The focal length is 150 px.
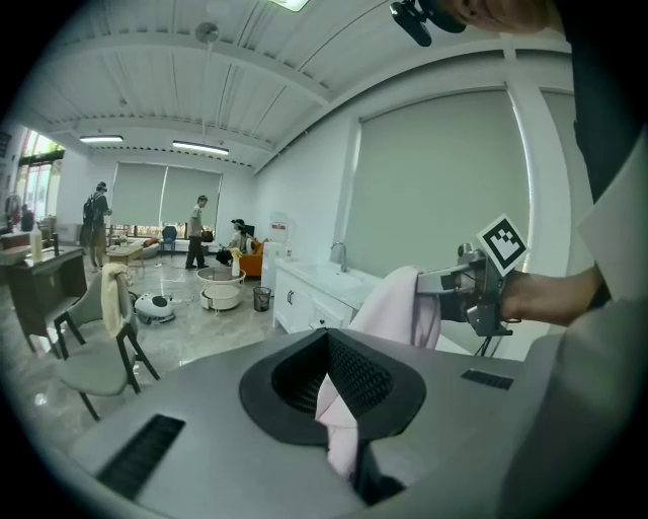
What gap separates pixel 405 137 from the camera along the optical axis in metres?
1.139

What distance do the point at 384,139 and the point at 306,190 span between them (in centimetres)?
121.1

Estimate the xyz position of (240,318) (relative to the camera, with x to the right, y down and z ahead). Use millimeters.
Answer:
(-995, 756, 1612)

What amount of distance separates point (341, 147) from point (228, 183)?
420.6cm

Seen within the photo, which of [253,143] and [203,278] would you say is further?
[253,143]

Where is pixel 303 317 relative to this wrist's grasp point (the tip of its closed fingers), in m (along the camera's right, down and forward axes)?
(-0.172, 0.436, 1.031)

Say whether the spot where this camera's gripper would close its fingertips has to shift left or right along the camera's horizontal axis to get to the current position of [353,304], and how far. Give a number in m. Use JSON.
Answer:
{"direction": "right", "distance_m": 0.147}

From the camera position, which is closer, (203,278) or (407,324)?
(407,324)

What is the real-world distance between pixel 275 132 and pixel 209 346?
3.516m

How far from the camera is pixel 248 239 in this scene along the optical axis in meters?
3.030

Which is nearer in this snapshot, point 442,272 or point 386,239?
point 442,272

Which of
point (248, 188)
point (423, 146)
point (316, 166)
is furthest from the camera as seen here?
point (248, 188)

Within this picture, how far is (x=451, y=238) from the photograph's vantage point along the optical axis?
910mm

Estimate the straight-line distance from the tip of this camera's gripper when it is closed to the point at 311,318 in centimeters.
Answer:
103.6

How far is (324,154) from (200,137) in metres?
2.697

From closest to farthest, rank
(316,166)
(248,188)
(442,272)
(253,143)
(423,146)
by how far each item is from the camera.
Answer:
(442,272), (423,146), (316,166), (253,143), (248,188)

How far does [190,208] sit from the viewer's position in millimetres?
3639

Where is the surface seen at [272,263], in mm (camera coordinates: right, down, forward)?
(-795, 120, 2300)

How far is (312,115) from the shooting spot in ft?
5.844

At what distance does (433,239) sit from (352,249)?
2.636 feet

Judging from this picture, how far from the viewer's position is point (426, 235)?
41.29 inches

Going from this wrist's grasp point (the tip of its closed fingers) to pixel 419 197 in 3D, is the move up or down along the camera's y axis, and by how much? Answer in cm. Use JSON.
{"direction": "up", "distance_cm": 52.8}

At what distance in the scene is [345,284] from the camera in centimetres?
124.4

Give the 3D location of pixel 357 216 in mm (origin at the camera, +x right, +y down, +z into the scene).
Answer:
(358, -414, 1579)

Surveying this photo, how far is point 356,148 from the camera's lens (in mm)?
1571

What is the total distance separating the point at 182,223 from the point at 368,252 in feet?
17.125

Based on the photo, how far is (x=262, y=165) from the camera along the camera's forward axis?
3719 mm
